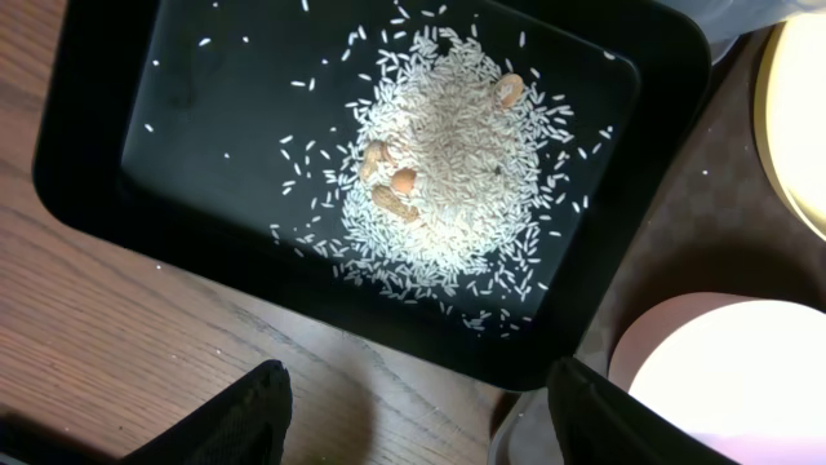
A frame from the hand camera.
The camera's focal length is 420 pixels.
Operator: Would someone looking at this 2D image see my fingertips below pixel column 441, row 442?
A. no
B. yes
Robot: A
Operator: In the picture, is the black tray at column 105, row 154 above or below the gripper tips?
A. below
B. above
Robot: B
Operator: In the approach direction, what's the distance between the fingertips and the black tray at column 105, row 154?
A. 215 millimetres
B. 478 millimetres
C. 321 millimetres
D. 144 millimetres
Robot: D
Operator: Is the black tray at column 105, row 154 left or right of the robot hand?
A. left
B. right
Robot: A
